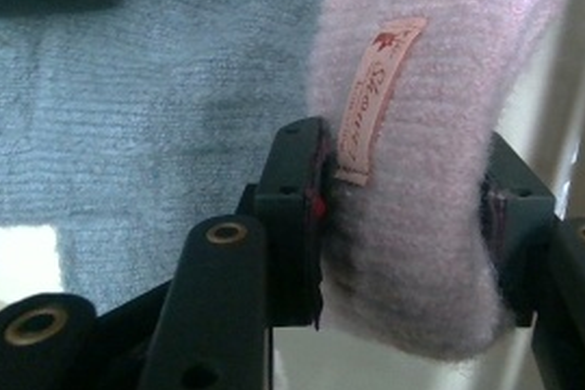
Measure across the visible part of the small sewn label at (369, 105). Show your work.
Actual span ≈ 3.4 cm
Edges: (342, 177), (402, 19)
Apparent span = sqrt((402 - 342)^2 + (177 - 19)^2) = 169 px
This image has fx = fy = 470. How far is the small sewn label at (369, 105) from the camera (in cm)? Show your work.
Distance = focal length * actual span / apparent span = 470 * 3.4 / 169 = 9.5 cm
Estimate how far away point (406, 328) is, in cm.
8.6
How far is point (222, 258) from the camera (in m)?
0.06
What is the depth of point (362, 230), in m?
0.09
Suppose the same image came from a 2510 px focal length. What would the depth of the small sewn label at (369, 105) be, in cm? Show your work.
Distance = focal length * actual span / apparent span = 2510 * 3.4 / 169 = 50.5 cm
